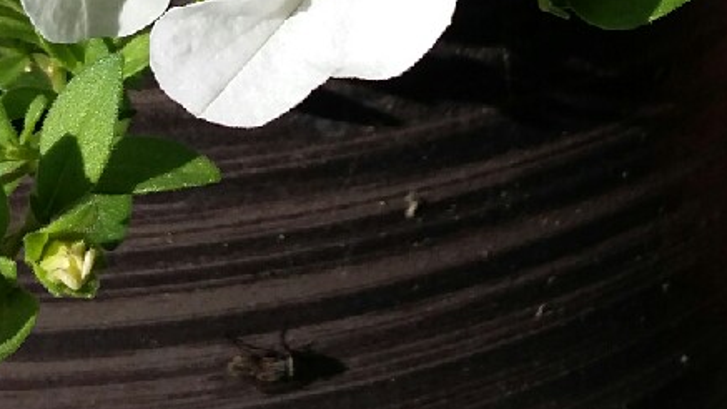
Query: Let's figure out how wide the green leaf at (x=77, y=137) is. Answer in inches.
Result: around 0.2 in
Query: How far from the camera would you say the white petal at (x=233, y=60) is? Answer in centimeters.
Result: around 19.4 cm
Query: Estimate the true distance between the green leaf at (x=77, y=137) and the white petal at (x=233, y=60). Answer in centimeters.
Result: around 2.1 cm
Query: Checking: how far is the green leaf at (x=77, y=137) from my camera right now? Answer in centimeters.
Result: around 20.8 cm
